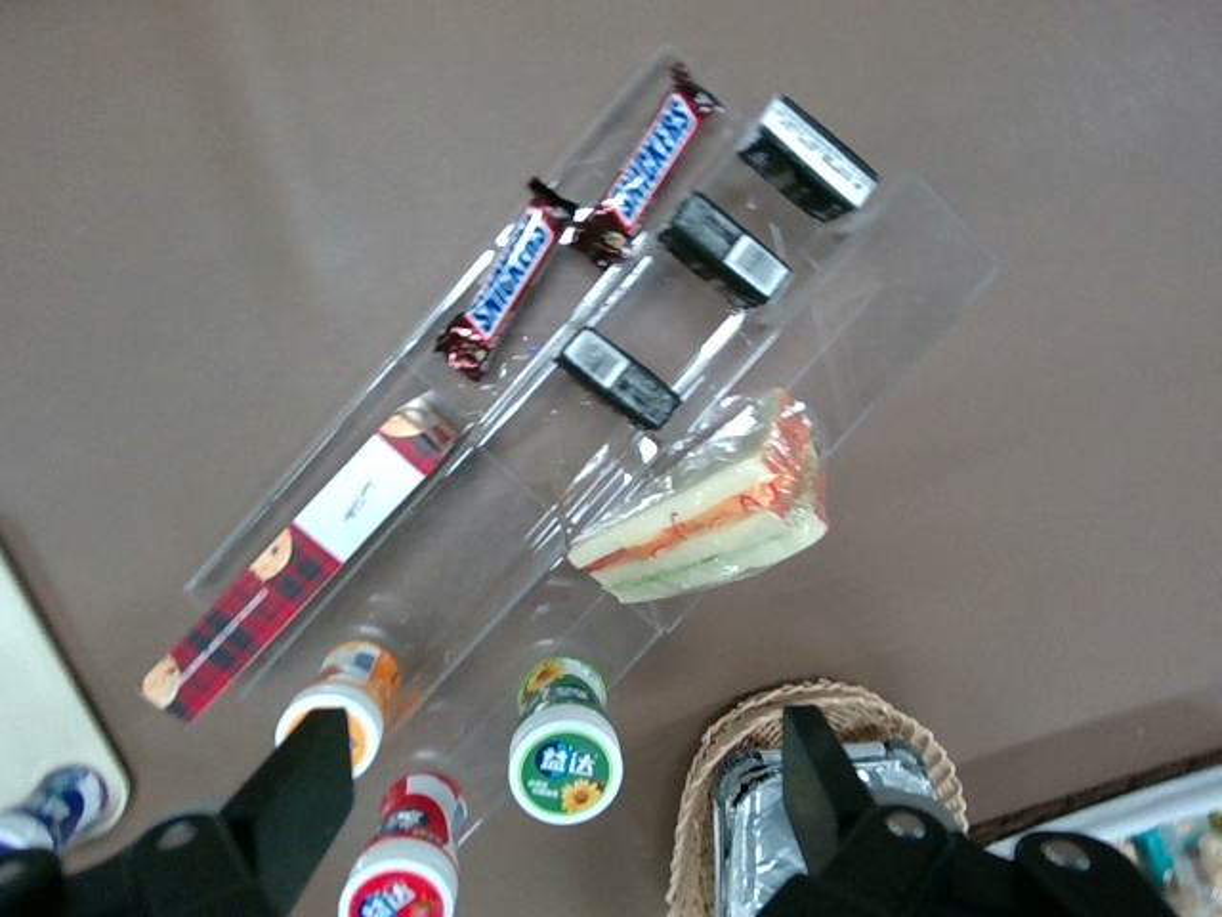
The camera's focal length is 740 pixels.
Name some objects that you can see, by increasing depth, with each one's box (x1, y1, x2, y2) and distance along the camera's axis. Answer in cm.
- wrapped sandwich: [569, 390, 827, 602]; 32.0 cm
- green labeled white bottle: [508, 657, 622, 825]; 34.7 cm
- red labeled white bottle: [338, 774, 468, 917]; 34.8 cm
- chocolate bar: [737, 96, 878, 222]; 40.4 cm
- chocolate bar: [659, 193, 792, 308]; 40.5 cm
- chocolate bar: [558, 327, 682, 430]; 41.1 cm
- orange labeled white bottle: [275, 640, 401, 778]; 43.1 cm
- chocolate bar: [435, 180, 575, 380]; 49.2 cm
- chocolate bar: [573, 63, 720, 266]; 49.5 cm
- blue labeled white bottle: [0, 766, 109, 852]; 52.9 cm
- white tray: [0, 550, 130, 842]; 54.8 cm
- silver foil package: [712, 741, 955, 917]; 55.5 cm
- clear plastic tray: [187, 52, 997, 829]; 56.0 cm
- woven basket: [666, 680, 968, 917]; 56.0 cm

